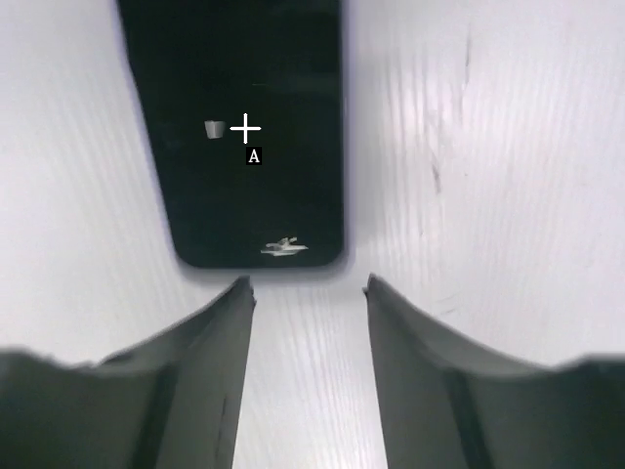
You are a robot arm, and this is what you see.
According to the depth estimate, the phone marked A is 5.2 inches from the camera.
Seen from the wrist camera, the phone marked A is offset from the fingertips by 0.9 inches to the left.
